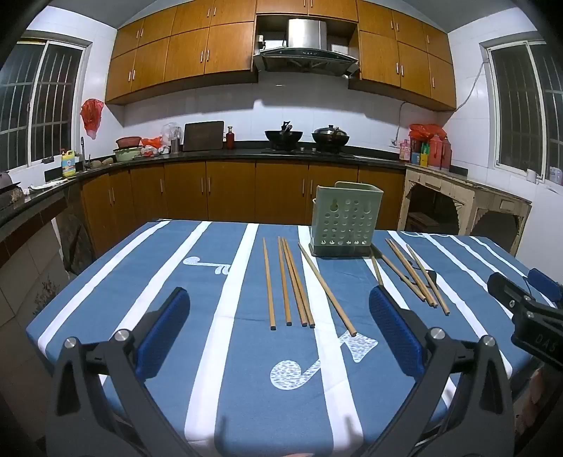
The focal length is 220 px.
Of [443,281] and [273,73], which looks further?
[273,73]

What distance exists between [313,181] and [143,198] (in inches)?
56.12

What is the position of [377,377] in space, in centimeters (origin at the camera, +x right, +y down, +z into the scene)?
(10.5, 16.0, 17.6)

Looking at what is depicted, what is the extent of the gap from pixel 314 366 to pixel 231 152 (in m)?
1.627

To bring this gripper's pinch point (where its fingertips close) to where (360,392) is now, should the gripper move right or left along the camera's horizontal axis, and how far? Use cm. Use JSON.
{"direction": "right", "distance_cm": 8.1}

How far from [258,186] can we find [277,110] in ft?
2.847

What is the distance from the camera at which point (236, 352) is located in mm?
210

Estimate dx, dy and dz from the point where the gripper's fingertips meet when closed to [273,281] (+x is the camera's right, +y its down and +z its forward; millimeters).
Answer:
(-12, 50, 215)

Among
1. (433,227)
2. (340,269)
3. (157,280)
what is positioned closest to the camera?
(157,280)

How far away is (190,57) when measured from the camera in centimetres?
129.7

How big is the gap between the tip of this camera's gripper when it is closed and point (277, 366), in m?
0.130

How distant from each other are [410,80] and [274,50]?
1.209 metres

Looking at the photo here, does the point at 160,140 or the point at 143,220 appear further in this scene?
the point at 160,140

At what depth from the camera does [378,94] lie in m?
1.695

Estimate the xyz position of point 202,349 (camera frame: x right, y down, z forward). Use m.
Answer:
(-0.090, 0.138, 0.207)

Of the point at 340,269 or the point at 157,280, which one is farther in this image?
the point at 340,269

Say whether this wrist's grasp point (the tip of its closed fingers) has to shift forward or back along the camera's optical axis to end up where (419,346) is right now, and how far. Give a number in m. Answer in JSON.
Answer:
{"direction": "back", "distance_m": 0.071}

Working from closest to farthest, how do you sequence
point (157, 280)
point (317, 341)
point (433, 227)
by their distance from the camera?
point (317, 341) → point (157, 280) → point (433, 227)

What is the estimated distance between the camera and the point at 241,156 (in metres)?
1.459

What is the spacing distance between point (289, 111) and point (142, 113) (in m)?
1.638

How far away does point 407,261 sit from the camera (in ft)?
1.315

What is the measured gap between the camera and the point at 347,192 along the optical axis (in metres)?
0.375

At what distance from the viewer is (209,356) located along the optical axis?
199mm

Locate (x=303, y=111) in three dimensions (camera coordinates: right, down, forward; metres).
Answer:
(0.213, -1.109, 1.823)

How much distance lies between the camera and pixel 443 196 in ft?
4.705

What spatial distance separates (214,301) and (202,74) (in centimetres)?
185.8

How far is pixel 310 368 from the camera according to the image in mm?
195
